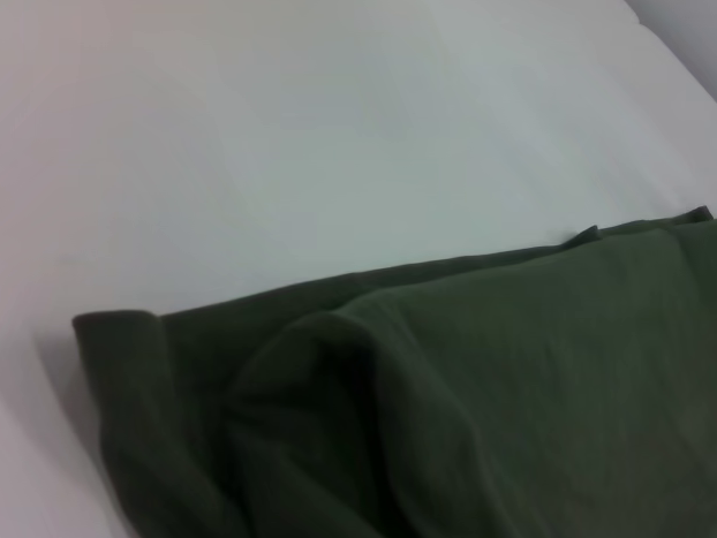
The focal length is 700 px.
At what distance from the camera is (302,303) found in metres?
0.261

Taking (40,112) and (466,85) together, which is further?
(466,85)

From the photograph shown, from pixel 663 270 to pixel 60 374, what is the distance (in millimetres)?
337

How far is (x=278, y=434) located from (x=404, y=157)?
0.676 feet

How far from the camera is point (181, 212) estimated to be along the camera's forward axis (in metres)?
0.264

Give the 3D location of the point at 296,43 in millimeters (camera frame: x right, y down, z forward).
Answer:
(-34, -123, 385)

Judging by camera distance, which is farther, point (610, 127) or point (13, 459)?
point (610, 127)

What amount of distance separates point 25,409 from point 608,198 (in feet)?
1.356

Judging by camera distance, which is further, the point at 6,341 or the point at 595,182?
the point at 595,182

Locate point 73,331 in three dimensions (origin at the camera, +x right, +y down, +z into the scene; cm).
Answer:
(-8.6, 1.9, 21.1)

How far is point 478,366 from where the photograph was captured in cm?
26.5

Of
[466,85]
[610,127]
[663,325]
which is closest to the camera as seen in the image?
[663,325]

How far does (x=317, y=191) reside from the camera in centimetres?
31.8

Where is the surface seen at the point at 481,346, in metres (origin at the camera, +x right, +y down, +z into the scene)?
(0.047, 0.030, 0.272)

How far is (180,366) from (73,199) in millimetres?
72

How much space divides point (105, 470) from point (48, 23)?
0.619ft

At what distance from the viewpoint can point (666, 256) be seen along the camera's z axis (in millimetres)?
424

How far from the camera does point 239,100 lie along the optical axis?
325mm

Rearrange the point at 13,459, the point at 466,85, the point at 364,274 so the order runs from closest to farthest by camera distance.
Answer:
the point at 13,459
the point at 364,274
the point at 466,85

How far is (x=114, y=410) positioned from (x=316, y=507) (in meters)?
0.062

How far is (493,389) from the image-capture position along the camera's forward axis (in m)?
0.265

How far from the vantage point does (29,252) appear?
8.62 inches

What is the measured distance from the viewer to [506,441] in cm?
25.7
